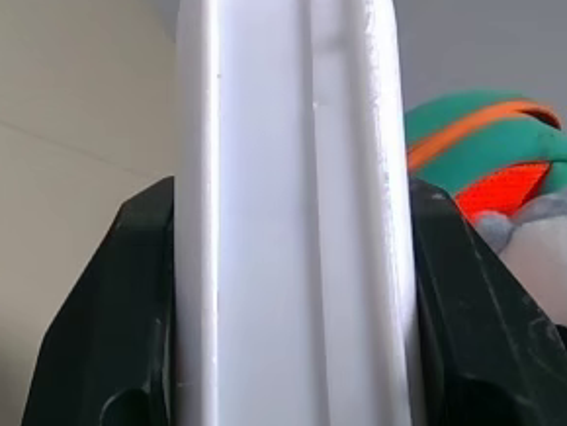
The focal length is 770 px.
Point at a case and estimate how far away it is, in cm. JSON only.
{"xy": [294, 225], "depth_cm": 9.1}
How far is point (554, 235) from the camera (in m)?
0.350
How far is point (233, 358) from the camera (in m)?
0.087
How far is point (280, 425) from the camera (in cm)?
8.4
